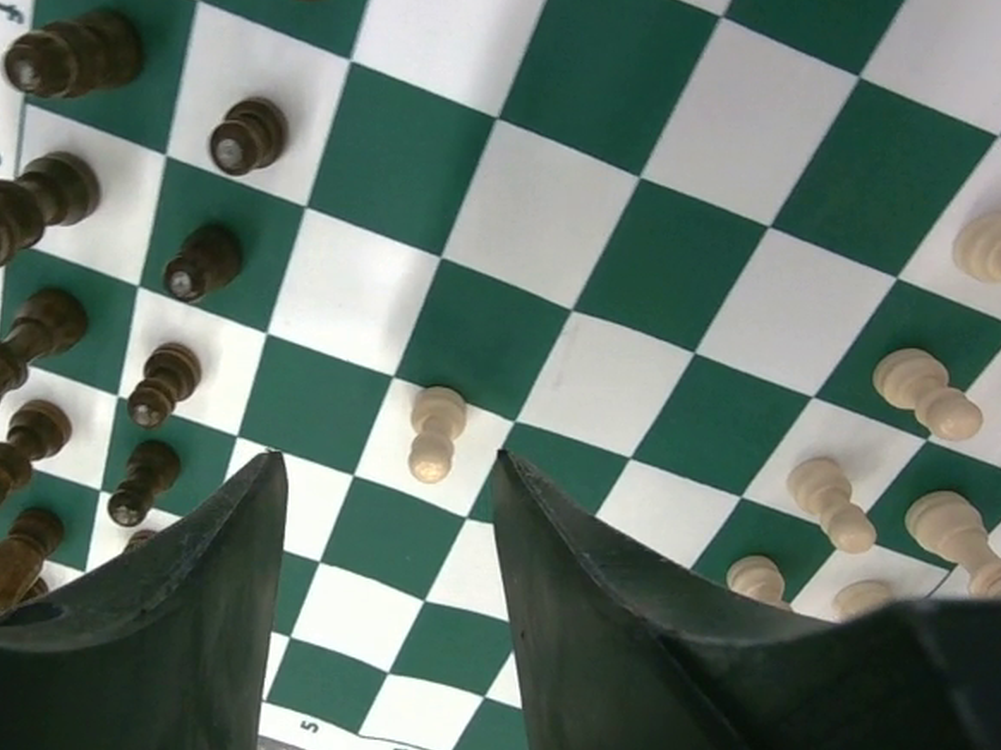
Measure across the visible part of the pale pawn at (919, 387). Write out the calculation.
Actual size ≈ 2.8 cm
Edges: (887, 355), (968, 437)
Apparent size = √((968 - 887)² + (437 - 355)²) = 115 px
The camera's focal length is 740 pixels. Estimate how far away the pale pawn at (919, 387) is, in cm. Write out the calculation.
Depth = focal length × actual size / apparent size = 740 × 2.8 / 115 = 18.0 cm
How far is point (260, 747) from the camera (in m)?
0.291
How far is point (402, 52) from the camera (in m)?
0.171
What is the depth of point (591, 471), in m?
0.220
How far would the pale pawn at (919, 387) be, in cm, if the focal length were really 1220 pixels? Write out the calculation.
Depth = focal length × actual size / apparent size = 1220 × 2.8 / 115 = 29.7 cm
